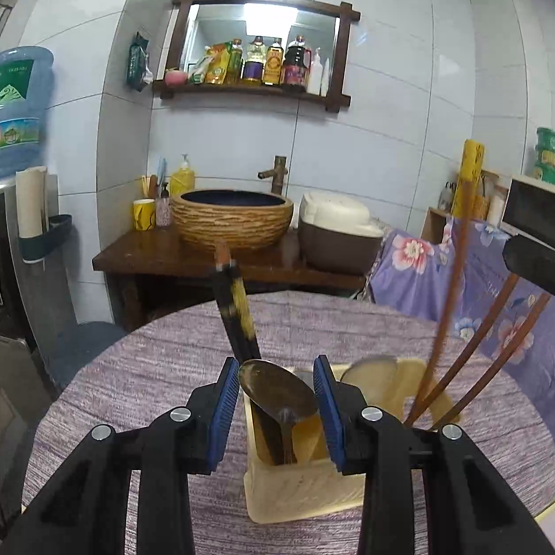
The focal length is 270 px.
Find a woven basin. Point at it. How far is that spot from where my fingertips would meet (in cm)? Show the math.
Where the fingertips would meet: at (276, 364), depth ≈ 13.1 cm
Woven basin: at (250, 220), depth ≈ 67.9 cm
Forward = object depth − fingertip depth = 67.9 − 13.1 = 54.8 cm
Right of the fingertips ≈ -6.8 cm
Down from the fingertips ≈ -22.5 cm
Total distance = √(forward² + right² + down²) = √(54.8² + (-6.8)² + (-22.5)²) = 59.6 cm
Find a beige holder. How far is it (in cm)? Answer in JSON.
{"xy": [304, 489], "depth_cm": 13.8}
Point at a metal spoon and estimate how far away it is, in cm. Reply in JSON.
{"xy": [284, 398], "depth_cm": 11.5}
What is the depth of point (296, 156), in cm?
98.2
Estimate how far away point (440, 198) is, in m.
1.09
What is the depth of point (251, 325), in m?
0.14
